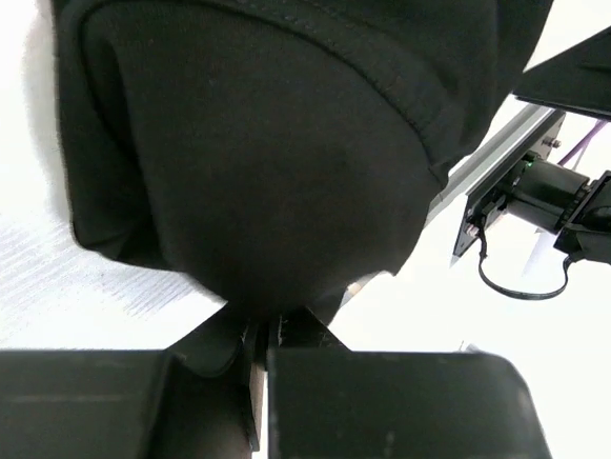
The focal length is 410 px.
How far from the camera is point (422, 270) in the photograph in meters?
0.39

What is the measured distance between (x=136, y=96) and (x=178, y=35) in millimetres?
18

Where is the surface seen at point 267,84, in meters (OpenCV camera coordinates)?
(-0.010, -0.039, 0.112)

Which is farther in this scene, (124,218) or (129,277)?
(129,277)

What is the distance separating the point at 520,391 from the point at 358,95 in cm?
10.0

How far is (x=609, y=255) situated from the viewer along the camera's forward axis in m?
0.36

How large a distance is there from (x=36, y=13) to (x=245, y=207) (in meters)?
0.07

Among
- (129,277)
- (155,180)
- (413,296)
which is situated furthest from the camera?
(413,296)

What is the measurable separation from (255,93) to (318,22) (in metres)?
0.03

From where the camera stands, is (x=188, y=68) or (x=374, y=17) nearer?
(x=188, y=68)

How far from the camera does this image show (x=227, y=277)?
0.396 feet

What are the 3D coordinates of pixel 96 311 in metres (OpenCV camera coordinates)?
(-0.074, 0.029, 0.141)

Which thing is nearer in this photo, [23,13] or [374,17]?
[23,13]

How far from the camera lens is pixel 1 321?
0.12 m

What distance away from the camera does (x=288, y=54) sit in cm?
11.0

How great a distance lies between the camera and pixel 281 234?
0.411 feet

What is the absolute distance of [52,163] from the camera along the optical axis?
10.6 centimetres

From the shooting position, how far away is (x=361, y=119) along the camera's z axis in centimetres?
12.4

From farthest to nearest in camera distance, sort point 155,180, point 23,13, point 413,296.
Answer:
point 413,296 → point 155,180 → point 23,13

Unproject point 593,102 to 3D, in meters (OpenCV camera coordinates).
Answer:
(0.170, -0.075, 0.250)

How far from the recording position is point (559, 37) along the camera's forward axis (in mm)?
352

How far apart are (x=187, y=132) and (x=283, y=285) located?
50 mm

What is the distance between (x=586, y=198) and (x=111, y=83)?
41.2cm
